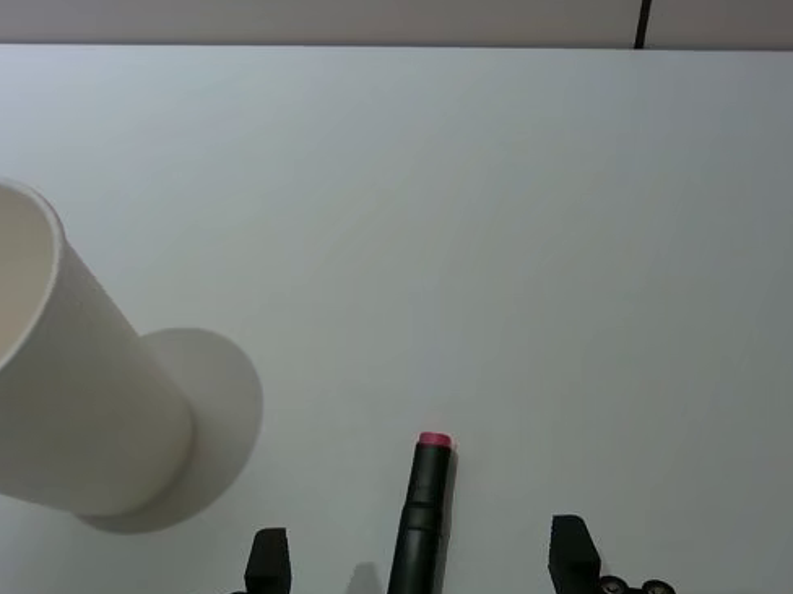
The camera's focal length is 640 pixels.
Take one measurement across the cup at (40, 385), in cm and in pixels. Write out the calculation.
Real span: about 10.2 cm
Endpoints: (40, 197), (40, 503)
Span in the image = 503 - 197 = 306 px
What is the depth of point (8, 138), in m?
0.393
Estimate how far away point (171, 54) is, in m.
0.404
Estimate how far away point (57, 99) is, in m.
0.403
